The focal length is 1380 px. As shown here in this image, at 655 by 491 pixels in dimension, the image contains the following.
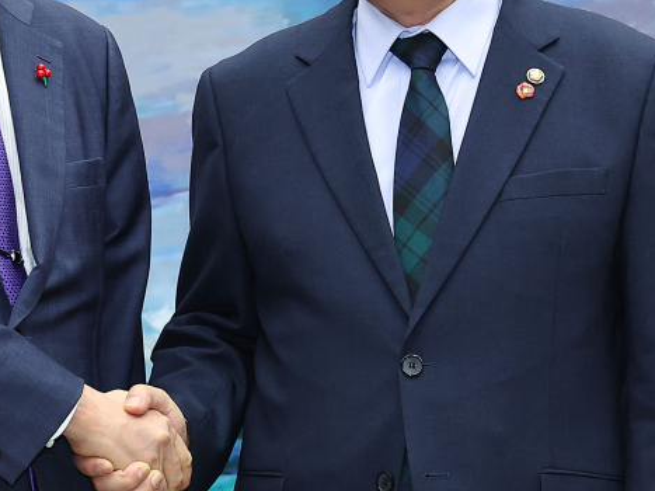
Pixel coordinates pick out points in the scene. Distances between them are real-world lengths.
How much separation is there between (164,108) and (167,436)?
48.4 inches

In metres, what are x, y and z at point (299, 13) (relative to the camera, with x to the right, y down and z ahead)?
(-0.06, -0.46, 2.71)

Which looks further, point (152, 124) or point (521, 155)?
point (152, 124)

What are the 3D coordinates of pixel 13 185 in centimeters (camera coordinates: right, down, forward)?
(-35, -7, 153)

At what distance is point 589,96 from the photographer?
164cm

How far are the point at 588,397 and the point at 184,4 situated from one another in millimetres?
1373

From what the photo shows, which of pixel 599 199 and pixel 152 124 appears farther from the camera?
pixel 152 124

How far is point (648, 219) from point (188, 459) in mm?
593

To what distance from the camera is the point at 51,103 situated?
1.59 meters

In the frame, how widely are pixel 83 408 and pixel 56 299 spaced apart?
0.45 ft

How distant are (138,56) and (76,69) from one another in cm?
100

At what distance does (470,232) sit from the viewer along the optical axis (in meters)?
1.56

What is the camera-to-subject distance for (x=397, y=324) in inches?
61.8

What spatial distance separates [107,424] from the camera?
57.9 inches

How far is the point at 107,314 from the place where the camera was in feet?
5.44

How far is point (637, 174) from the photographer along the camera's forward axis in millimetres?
1604

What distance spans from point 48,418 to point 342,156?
0.48 meters

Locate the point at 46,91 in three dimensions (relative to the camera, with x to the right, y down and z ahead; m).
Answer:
(-0.33, -0.18, 1.60)

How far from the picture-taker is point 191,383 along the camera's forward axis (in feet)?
5.57

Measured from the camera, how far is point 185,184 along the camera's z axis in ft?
8.78
